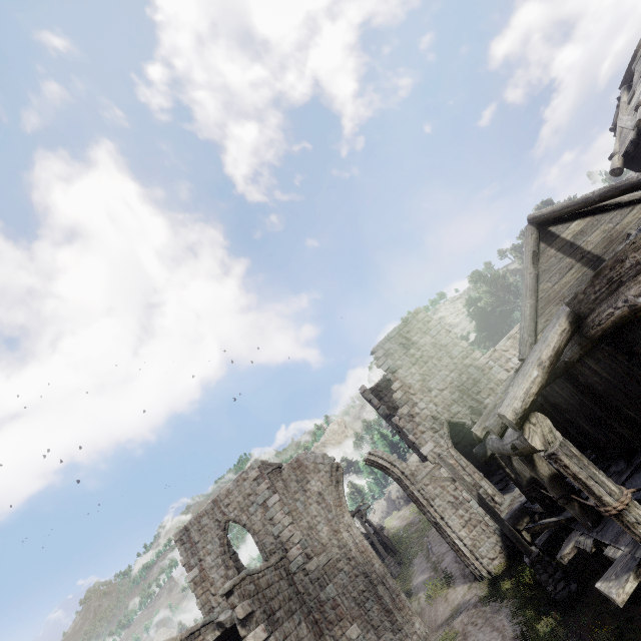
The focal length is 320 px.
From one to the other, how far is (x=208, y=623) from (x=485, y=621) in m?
10.9

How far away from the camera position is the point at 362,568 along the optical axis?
14688 millimetres

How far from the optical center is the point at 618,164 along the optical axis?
15.6 m

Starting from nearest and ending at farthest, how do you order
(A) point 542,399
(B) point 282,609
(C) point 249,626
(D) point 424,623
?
(A) point 542,399, (C) point 249,626, (B) point 282,609, (D) point 424,623

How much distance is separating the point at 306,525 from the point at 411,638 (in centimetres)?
592

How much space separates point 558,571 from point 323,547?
32.4ft

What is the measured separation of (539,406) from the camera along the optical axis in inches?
445

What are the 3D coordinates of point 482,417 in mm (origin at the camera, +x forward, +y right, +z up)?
(9672, 4881, -2917)

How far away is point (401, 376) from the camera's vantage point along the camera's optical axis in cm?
1825

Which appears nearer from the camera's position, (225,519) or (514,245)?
(225,519)

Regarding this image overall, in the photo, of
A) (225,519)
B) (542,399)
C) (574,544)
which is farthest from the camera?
(225,519)

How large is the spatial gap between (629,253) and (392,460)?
571 inches

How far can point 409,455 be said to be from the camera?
56.2m

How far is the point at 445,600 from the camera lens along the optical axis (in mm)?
14516

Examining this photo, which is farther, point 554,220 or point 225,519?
point 225,519

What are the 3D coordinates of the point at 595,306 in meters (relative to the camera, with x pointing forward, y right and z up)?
(5.39, 4.62, 0.23)

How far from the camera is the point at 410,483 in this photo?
15.6 metres

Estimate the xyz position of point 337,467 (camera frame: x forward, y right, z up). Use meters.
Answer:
(16.91, 0.87, -7.74)

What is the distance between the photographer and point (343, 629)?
1357 cm

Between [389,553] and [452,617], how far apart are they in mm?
20556

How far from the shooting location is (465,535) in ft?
46.6

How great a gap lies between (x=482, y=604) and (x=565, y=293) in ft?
38.8

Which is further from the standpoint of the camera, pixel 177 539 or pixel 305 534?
pixel 177 539
